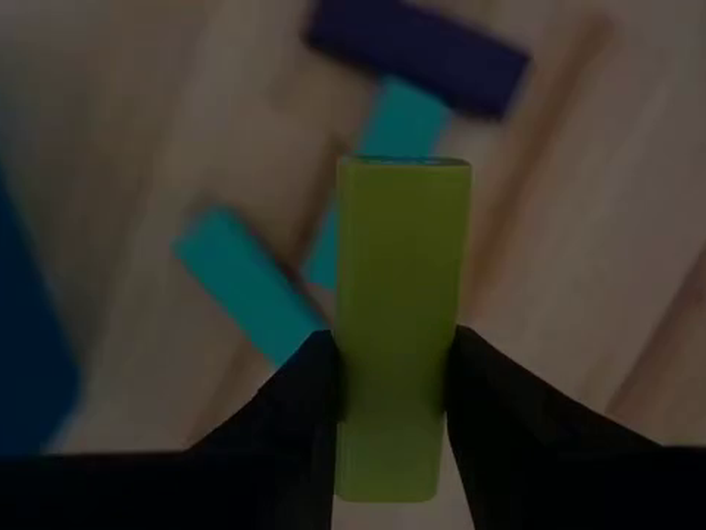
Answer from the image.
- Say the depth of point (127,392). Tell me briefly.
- The estimated depth of point (127,392) from the camera is 19.8 cm.
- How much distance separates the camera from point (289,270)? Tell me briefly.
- The distance between the lens and point (289,270) is 18.6 cm.
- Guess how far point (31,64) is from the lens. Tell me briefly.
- Measured from the camera, point (31,64) is 17.4 cm away.
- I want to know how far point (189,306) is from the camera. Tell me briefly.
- The distance from the camera to point (189,306) is 19.0 cm.
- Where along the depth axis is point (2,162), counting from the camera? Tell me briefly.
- Point (2,162) lies at roughly 18.1 cm from the camera.
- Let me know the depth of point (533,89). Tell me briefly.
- Relative to the camera, point (533,89) sits at a depth of 17.1 cm.
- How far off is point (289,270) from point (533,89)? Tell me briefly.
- A straight line from point (533,89) to point (289,270) would be 11.2 cm long.
